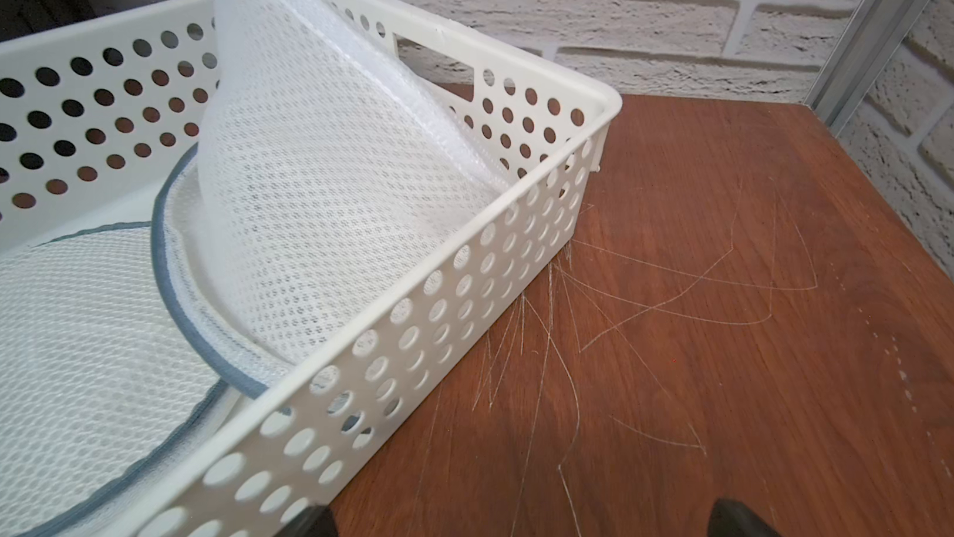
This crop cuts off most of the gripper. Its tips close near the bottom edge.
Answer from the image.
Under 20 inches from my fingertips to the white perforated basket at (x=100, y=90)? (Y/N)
Y
